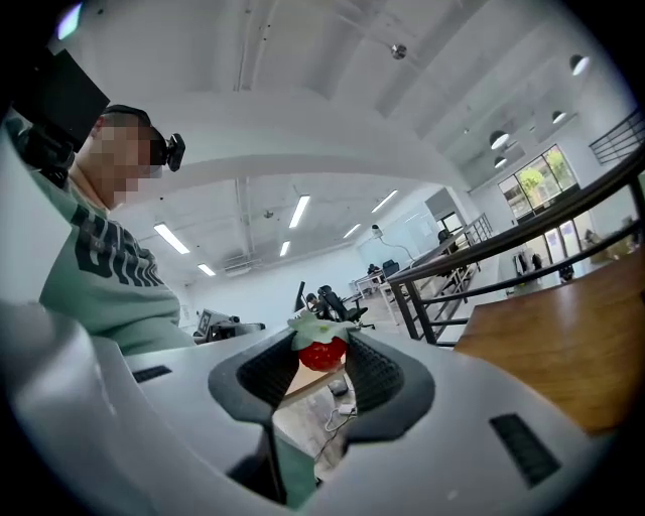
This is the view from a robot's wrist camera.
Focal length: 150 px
Input: From this vantage point, how far off is pixel (269, 123)? Round it. Spell it out.
Output: one hundred six centimetres
Input: From this vantage point, how far off is pixel (321, 217)? Round it. Spell it out.
Output: five hundred seventy-nine centimetres
Input: From this vantage point, how far off is pixel (266, 262)? Round it. Spell it out.
Output: five hundred ninety-four centimetres
Input: From this vantage point, how far off is pixel (200, 307)? Round it. Spell it out.
Output: four hundred fifty-eight centimetres
Input: From this vantage point, how far off is pixel (270, 232)? Round it. Spell it out.
Output: five hundred twenty-four centimetres
